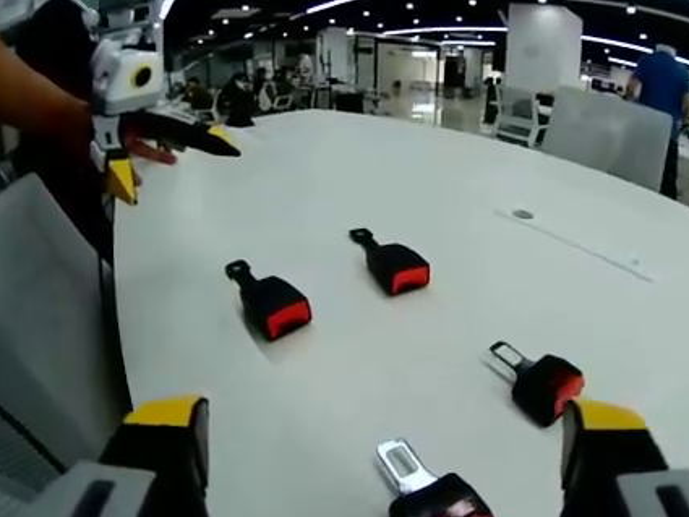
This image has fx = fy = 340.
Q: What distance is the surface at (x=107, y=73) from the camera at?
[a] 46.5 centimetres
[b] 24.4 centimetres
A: [b]
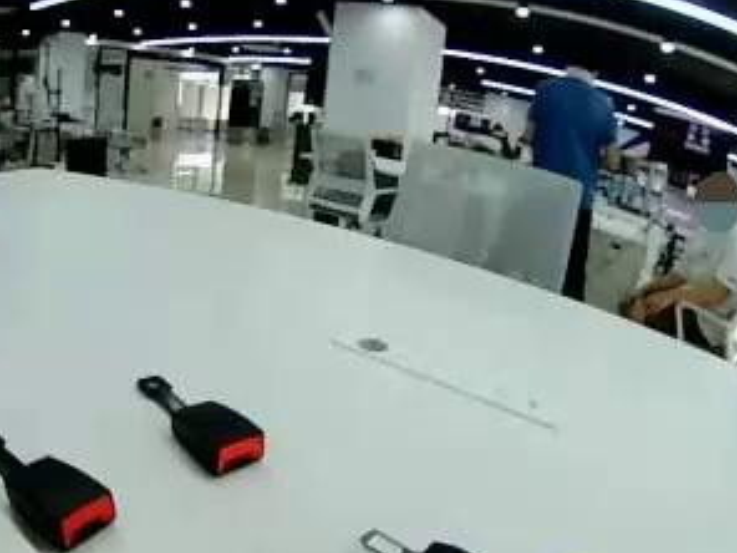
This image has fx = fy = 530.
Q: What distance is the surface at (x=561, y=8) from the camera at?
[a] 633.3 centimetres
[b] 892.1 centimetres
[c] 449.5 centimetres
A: [c]
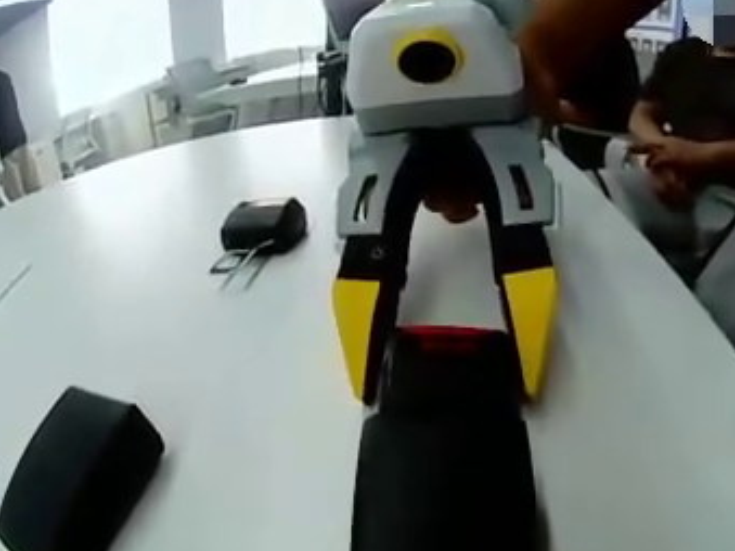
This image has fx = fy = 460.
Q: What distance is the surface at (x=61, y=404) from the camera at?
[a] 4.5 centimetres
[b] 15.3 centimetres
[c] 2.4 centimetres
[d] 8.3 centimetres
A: [b]
